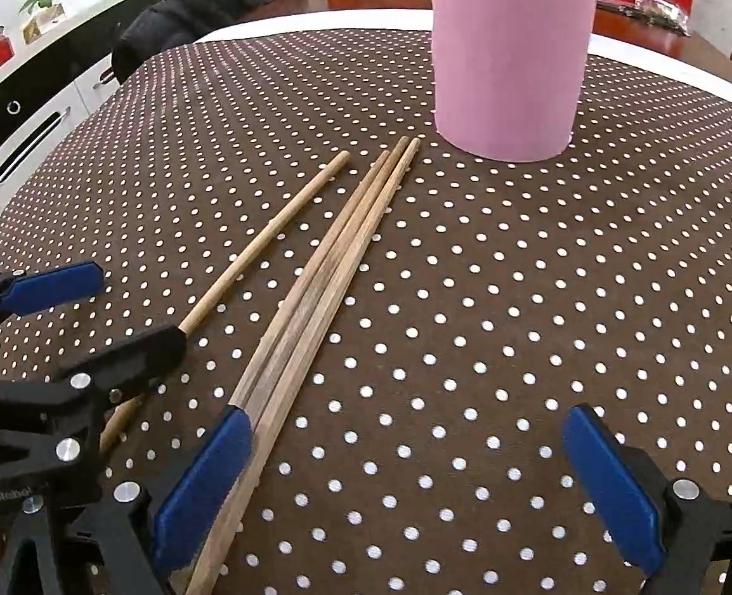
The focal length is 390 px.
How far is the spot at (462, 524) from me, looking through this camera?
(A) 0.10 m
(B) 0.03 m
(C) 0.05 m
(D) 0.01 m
A

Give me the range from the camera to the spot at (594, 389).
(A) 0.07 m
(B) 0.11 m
B

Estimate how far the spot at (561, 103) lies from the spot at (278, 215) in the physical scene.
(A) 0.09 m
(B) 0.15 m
B

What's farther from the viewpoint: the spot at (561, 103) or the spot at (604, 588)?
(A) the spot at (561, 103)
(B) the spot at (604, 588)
A

